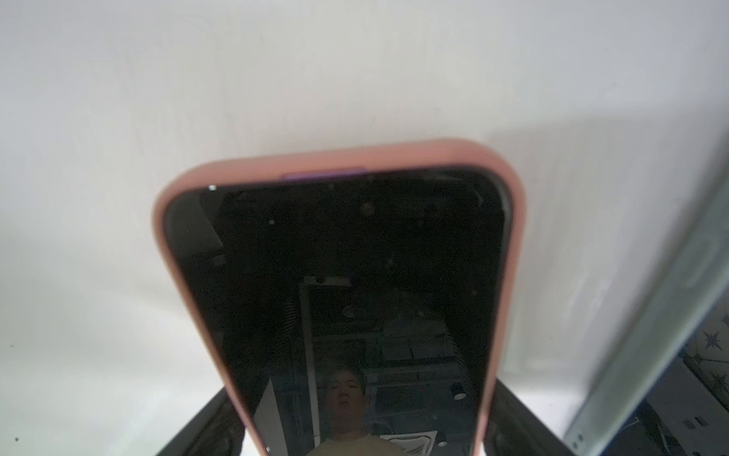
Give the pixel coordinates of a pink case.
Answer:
(433, 154)

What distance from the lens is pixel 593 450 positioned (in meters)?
0.105

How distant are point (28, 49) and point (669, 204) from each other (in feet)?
0.491

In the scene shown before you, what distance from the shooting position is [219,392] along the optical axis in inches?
3.29

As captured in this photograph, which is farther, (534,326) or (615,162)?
(534,326)

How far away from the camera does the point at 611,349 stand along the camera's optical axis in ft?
0.293

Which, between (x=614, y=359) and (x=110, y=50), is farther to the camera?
(x=614, y=359)

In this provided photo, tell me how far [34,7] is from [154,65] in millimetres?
28

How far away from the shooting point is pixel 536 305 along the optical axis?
86 mm

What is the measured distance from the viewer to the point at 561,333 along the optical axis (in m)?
0.088

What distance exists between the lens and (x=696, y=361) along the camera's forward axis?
85 millimetres

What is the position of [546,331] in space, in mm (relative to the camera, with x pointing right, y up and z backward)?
(56, -30, -89)

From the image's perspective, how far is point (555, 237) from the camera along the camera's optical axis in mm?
75

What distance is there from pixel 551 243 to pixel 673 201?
24mm

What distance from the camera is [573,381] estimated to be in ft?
0.314

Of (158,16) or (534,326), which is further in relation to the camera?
(534,326)

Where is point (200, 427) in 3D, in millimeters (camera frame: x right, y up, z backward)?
(-41, -46, -71)
